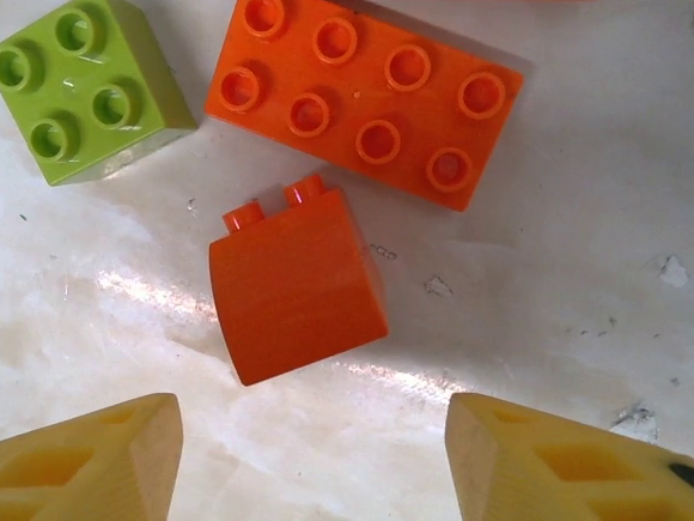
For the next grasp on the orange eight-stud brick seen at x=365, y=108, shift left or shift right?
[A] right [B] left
A
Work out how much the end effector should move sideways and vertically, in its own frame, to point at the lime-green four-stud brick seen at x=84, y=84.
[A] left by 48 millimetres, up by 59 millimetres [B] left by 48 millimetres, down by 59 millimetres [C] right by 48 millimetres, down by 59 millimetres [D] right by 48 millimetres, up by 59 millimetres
A
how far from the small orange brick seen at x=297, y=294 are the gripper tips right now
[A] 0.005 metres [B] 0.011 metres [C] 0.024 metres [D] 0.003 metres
C
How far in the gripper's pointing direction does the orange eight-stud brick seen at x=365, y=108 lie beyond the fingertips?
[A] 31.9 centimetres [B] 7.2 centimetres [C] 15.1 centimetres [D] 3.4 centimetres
D
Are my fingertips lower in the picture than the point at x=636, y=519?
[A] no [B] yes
A
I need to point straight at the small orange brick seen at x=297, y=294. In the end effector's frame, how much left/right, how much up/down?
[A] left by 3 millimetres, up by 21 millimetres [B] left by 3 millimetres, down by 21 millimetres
A
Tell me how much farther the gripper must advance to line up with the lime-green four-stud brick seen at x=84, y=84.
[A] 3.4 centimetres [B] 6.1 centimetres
A
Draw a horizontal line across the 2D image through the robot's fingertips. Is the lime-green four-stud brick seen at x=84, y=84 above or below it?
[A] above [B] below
A
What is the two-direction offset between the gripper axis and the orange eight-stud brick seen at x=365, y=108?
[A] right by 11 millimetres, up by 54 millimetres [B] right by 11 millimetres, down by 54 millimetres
A
